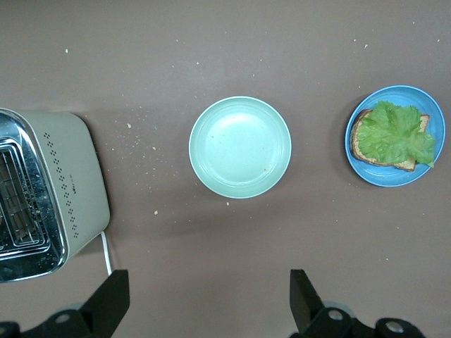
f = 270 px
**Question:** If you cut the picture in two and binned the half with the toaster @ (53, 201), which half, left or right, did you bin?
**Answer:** left

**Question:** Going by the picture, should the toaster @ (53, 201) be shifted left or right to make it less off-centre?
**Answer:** right

